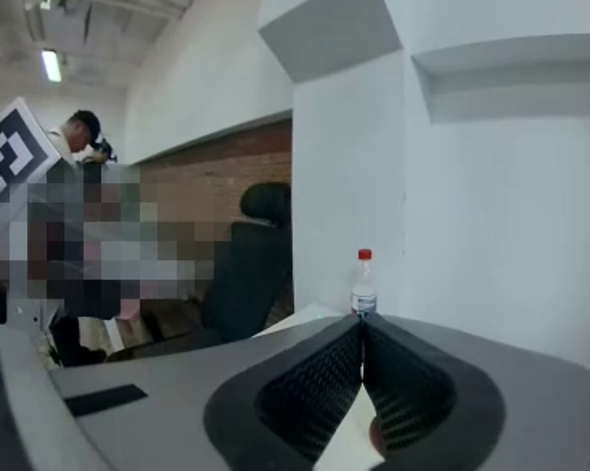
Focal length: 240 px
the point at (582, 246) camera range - 32.1 centimetres.
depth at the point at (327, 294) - 74.4 centimetres.
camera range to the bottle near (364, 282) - 53.3 centimetres.
